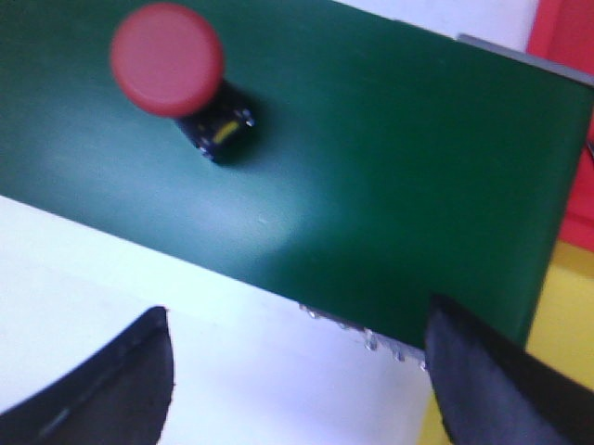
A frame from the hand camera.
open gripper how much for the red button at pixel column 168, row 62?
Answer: 37 mm
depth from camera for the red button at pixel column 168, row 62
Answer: 150 mm
